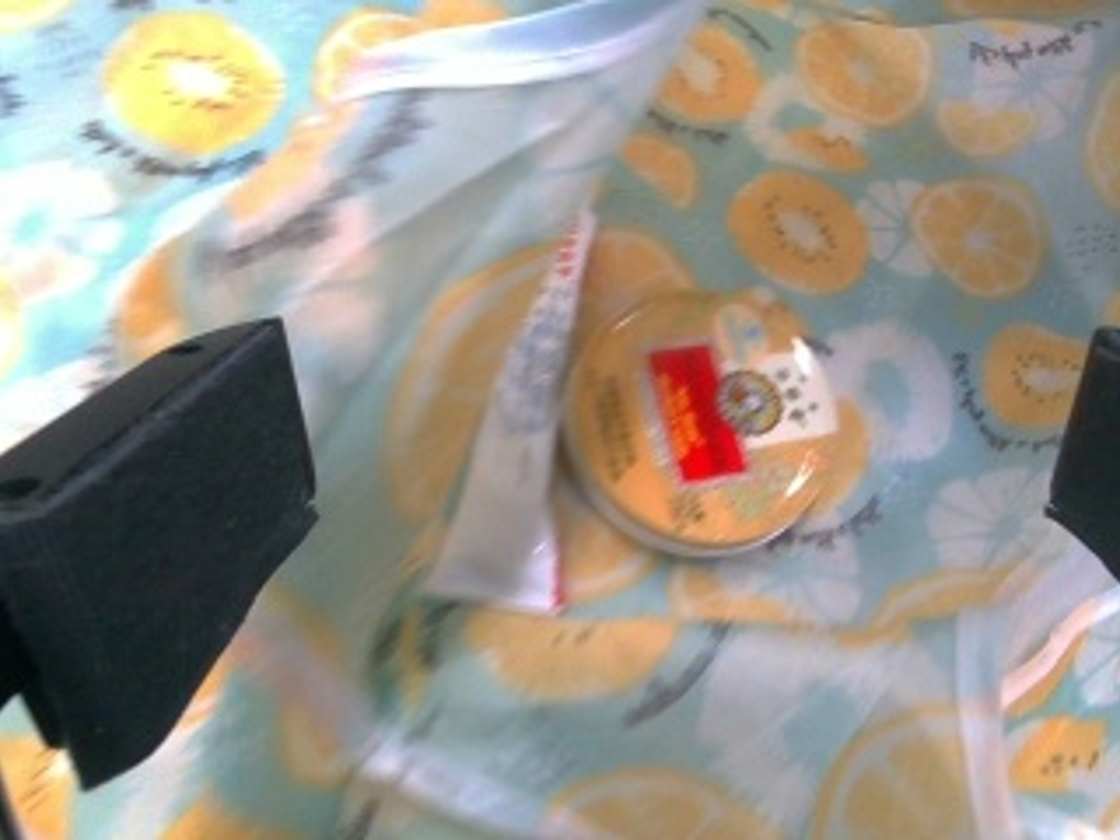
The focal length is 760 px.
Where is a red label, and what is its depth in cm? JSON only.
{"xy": [684, 369], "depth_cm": 19.5}
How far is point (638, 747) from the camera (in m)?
0.142
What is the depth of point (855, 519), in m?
0.213
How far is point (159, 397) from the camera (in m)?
0.067
